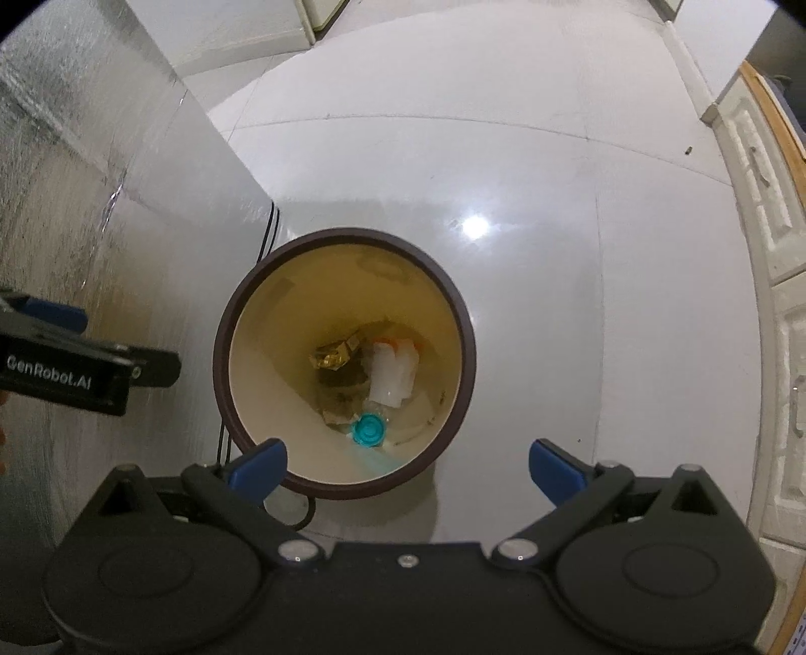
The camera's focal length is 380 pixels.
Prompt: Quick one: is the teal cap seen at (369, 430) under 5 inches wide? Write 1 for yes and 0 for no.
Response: 1

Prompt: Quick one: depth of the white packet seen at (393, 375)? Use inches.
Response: Maybe 21.0 inches.

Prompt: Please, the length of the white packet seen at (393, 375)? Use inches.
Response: around 3.9 inches

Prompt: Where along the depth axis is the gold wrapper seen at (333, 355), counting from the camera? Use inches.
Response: It's 20.2 inches away.

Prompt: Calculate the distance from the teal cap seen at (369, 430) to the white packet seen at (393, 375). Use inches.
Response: It comes to 3.7 inches.

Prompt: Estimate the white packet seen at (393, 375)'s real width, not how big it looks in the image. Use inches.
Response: Around 2.7 inches, I'd say.

